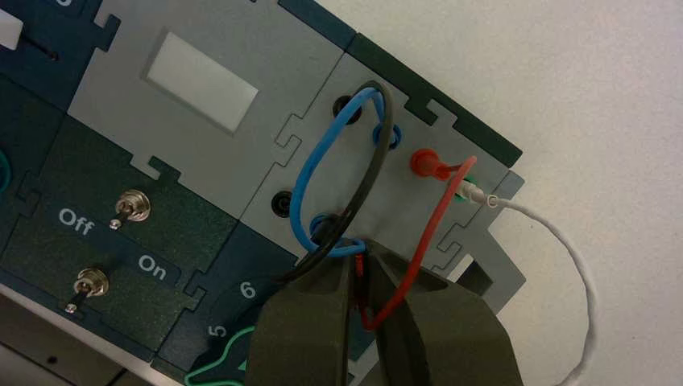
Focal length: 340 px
Find the distance between the spot at (576, 174) and the camera. I need it in cm.
Answer: 25.5
Find the distance between the spot at (320, 75) and the camera. I need it in cm.
Answer: 16.0
Find the distance between the spot at (613, 310) and the camera. I need it in cm.
Answer: 28.2
Find the distance between the spot at (547, 232) and the camera. I need it in cm.
Answer: 26.7
Find the distance between the spot at (64, 219) and the camera. I need it in cm.
Answer: 18.1
Find the distance between the spot at (627, 305) and the camera. I need it in cm.
Answer: 28.1
How far is the spot at (64, 219) located from the spot at (660, 346)? I need it in cm.
Answer: 44.9
